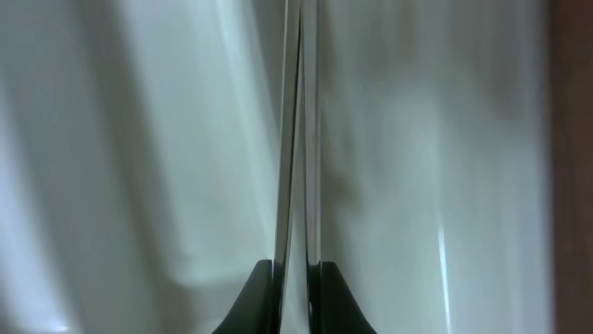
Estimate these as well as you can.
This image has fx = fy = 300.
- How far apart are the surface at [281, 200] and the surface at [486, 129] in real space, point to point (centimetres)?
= 12.9
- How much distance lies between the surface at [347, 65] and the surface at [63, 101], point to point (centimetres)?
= 15.5
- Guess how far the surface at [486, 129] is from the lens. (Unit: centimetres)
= 17.7
